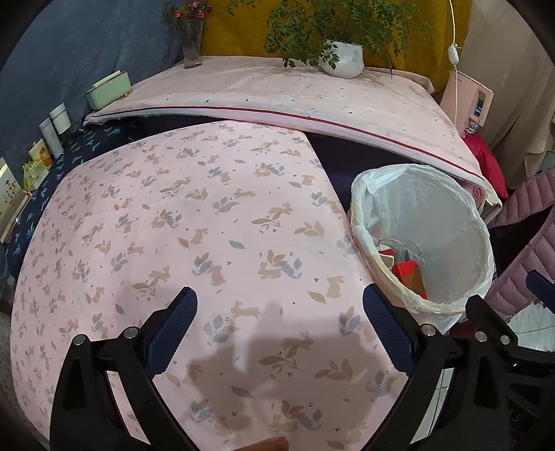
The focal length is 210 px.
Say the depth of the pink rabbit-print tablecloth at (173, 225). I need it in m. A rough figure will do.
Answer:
0.25
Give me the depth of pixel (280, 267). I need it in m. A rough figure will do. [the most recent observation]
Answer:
0.22
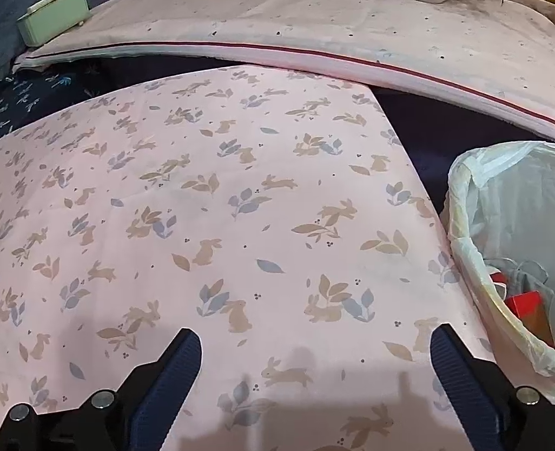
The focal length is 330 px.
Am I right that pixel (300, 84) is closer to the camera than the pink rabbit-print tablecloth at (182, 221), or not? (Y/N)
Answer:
N
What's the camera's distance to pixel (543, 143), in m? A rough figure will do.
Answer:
0.26
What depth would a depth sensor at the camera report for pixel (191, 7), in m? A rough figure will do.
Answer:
0.58
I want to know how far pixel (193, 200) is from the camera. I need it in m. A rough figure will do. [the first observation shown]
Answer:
0.28
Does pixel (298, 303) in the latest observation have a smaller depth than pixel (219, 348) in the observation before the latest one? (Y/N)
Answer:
N
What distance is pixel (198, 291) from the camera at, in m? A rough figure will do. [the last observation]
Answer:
0.23
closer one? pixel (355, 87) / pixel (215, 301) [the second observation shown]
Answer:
pixel (215, 301)
